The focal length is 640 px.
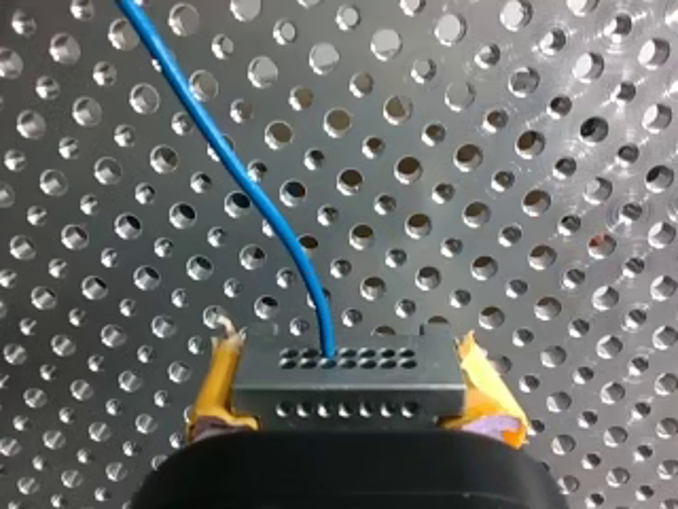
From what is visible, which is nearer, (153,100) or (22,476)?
(153,100)

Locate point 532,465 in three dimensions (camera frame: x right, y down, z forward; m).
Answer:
(0.025, 0.027, 0.082)

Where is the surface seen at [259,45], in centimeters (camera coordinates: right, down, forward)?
(-2.5, -6.6, 20.4)

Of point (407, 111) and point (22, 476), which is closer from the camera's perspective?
point (407, 111)

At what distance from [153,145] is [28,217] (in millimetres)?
54

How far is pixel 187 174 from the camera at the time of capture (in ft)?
0.717

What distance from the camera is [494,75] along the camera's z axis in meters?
0.204

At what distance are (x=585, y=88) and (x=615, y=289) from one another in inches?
2.85

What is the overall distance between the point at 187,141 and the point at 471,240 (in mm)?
103

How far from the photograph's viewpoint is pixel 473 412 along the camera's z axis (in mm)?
113

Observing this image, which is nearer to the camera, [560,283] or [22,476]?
[560,283]

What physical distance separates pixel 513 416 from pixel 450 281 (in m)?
0.118

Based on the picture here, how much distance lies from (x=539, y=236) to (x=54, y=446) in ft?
0.686

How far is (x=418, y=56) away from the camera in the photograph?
20.3 cm

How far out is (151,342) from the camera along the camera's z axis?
24.2 cm

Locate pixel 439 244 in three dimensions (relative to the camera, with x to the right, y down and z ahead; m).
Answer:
(0.035, -0.003, 0.224)

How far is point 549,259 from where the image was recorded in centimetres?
22.8

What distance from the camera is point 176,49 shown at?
8.07 inches

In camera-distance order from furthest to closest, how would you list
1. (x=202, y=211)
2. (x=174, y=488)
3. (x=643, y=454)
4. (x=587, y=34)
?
(x=643, y=454) > (x=202, y=211) > (x=587, y=34) > (x=174, y=488)

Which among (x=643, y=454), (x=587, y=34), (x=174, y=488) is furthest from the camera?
(x=643, y=454)

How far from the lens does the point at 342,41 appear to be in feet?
0.664

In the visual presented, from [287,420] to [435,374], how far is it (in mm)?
28

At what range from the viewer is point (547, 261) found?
0.748 feet
